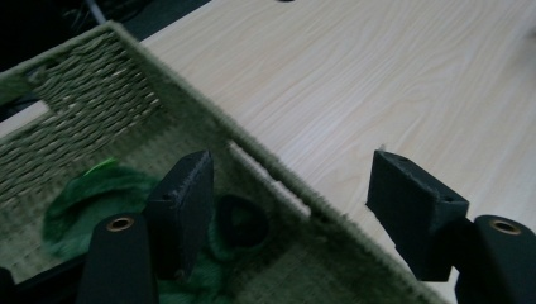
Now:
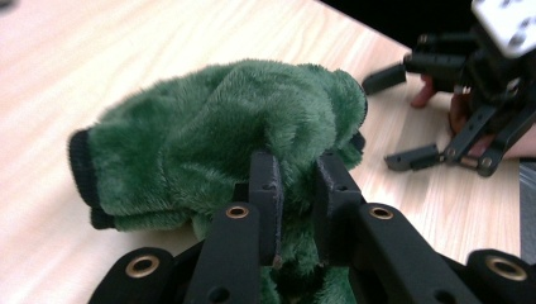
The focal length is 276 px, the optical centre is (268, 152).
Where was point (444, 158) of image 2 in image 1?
out of view
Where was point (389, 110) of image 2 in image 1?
out of view
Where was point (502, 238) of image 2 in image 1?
out of view
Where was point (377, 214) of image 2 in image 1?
on the gripper
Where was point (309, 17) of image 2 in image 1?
out of view
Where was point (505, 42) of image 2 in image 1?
out of view
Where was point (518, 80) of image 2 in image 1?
out of view
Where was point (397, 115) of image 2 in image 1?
out of view
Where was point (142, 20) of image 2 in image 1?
out of view
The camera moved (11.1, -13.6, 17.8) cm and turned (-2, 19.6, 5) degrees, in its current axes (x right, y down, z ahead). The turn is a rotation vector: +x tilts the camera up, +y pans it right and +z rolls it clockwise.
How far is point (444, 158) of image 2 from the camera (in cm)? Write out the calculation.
Same point in image 1: out of view, so can't triangulate
Estimated depth ≈ 21.1 cm
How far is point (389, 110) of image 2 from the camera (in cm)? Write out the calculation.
Same point in image 1: out of view, so can't triangulate
Estimated depth ≈ 28.3 cm
